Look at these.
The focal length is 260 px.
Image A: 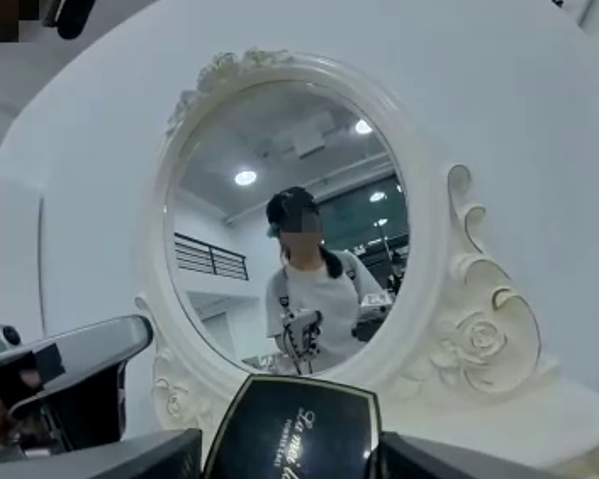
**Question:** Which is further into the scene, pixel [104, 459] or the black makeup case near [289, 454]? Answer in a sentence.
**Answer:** Of pixel [104, 459] and the black makeup case near [289, 454], the one with the larger depth is the black makeup case near [289, 454].

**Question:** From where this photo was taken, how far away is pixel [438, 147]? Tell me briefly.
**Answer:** The camera is separated from pixel [438, 147] by 14.0 inches.

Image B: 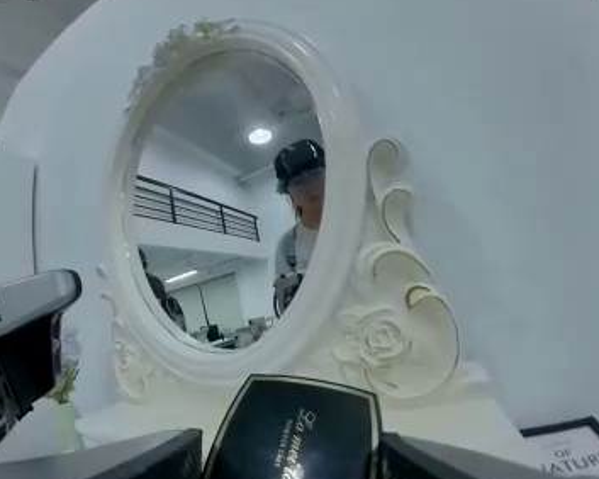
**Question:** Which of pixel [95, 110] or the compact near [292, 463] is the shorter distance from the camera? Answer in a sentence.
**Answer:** Of pixel [95, 110] and the compact near [292, 463], the camera is closer to the compact near [292, 463].

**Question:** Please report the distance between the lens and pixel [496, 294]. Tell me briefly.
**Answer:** The camera sees pixel [496, 294] at a depth of 10.6 inches.

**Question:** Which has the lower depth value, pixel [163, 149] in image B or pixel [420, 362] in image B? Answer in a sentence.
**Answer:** When pixel [163, 149] in image B and pixel [420, 362] in image B are compared by distance to the camera, the closer is pixel [420, 362] in image B.

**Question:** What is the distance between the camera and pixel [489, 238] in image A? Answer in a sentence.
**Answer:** Pixel [489, 238] in image A has a depth from the camera of 12.1 inches.

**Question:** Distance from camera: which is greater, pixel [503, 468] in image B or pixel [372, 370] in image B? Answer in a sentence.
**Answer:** When pixel [503, 468] in image B and pixel [372, 370] in image B are compared by camera distance, the farther is pixel [372, 370] in image B.

